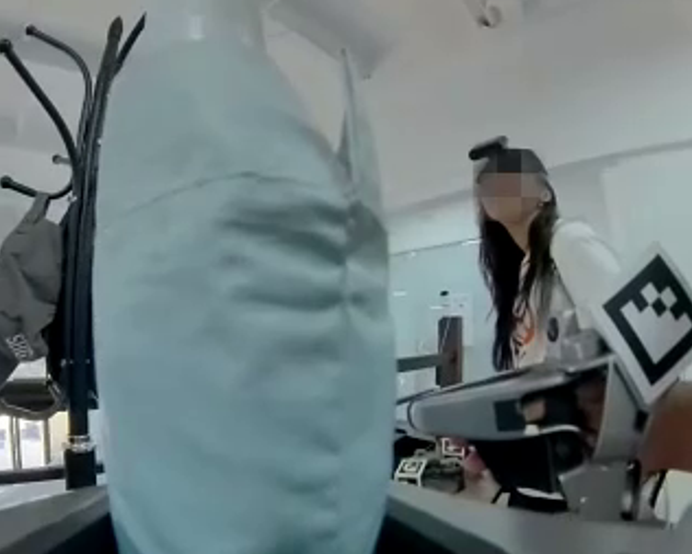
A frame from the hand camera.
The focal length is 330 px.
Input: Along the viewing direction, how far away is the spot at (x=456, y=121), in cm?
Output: approx. 268.4 cm
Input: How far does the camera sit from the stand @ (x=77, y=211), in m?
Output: approx. 0.369 m
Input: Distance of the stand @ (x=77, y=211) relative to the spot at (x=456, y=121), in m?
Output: approx. 2.892 m
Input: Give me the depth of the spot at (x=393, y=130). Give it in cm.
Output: approx. 298.5 cm
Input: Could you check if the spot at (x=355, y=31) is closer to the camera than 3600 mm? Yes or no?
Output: yes
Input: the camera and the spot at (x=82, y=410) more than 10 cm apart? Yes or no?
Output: yes
